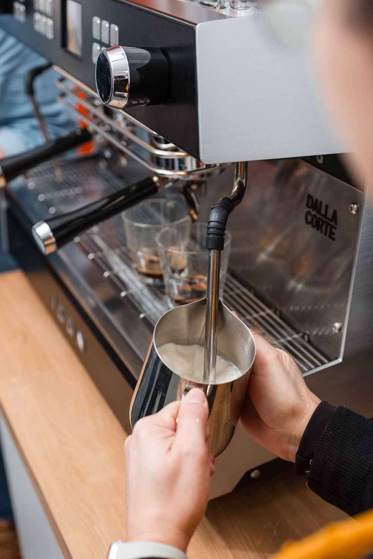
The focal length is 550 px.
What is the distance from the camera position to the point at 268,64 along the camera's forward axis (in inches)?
15.5

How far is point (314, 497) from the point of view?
2.21ft

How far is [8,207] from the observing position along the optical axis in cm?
109

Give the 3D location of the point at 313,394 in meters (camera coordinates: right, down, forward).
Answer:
(0.12, 0.11, 0.54)

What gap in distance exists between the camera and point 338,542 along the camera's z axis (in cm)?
25

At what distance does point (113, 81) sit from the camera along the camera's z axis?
1.40 ft

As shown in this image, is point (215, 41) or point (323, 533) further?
point (215, 41)

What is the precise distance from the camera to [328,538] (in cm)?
25

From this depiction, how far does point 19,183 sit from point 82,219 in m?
0.49

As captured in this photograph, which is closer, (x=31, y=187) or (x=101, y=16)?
(x=101, y=16)

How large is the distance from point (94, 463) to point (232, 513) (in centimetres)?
19

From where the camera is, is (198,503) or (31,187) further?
(31,187)

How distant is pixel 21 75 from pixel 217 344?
149cm

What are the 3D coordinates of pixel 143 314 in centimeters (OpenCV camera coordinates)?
(-6, 5, 72)

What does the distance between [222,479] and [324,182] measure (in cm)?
34

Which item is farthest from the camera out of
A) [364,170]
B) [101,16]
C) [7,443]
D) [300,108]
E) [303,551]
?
[7,443]

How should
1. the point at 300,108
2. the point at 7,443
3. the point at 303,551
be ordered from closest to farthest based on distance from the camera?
the point at 303,551, the point at 300,108, the point at 7,443

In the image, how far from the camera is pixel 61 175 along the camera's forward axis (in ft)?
3.54

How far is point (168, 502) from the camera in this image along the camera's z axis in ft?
1.22

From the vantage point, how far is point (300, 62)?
40 cm

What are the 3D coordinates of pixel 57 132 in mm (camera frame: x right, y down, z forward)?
(-396, -453, 1695)

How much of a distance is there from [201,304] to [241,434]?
0.19 metres

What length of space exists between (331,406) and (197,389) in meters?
0.18
